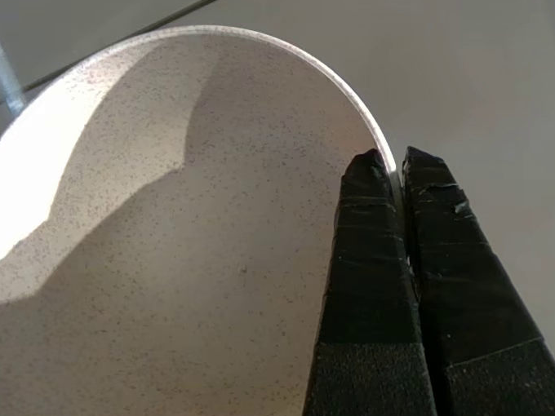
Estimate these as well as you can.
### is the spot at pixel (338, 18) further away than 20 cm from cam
Yes.

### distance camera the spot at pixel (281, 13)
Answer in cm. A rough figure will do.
28 cm.

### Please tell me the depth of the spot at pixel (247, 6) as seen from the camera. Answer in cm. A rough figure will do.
28 cm.

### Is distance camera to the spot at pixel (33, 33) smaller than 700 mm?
Yes.

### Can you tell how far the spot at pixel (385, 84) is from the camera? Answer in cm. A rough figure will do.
27 cm.

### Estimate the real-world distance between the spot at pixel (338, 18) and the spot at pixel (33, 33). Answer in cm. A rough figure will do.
20 cm.

